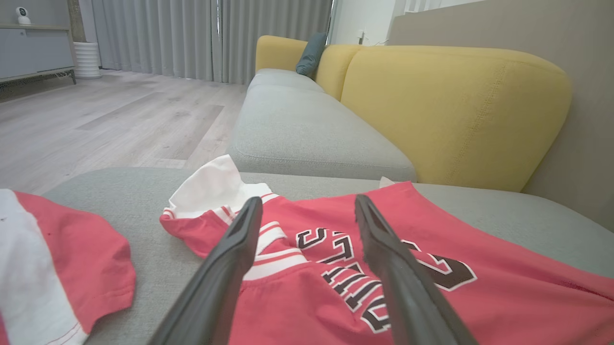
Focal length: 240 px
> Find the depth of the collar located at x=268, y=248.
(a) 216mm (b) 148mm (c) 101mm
(a)
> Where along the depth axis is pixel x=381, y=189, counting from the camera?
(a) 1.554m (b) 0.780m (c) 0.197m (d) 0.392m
(d)
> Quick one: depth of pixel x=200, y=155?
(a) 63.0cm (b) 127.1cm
(b)
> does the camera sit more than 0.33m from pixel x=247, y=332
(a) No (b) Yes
(a)
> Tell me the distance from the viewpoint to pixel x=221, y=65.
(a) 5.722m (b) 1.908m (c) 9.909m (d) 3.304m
(d)
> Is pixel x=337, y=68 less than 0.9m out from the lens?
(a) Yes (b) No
(b)
